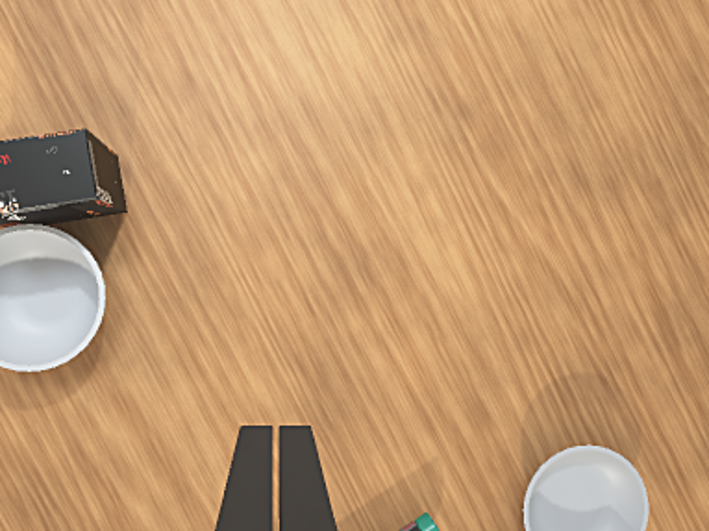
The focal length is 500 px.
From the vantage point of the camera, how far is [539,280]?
34.3 centimetres

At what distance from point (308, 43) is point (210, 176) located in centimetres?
10.3

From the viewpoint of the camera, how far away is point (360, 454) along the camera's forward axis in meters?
0.32

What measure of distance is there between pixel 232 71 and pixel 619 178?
258mm

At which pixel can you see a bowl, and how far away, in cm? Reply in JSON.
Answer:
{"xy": [28, 296], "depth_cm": 27.2}

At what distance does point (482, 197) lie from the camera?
0.34m

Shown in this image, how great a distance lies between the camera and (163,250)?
29.3 cm

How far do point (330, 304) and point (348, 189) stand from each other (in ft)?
0.24

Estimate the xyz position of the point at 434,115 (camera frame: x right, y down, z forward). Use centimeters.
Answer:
(4.8, -9.5, 32.9)

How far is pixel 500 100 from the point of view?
33.8 centimetres

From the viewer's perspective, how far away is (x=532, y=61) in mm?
343

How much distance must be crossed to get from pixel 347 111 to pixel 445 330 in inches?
5.94

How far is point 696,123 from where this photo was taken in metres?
0.37

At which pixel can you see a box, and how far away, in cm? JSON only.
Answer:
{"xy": [37, 180], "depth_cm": 22.3}

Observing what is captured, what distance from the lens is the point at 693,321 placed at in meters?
0.36

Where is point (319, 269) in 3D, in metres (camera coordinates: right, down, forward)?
(-0.024, 0.002, 0.313)
